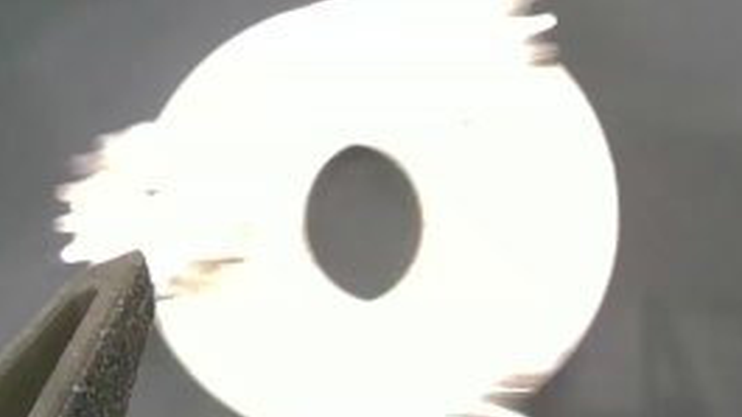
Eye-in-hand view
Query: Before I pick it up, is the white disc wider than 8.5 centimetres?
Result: Yep.
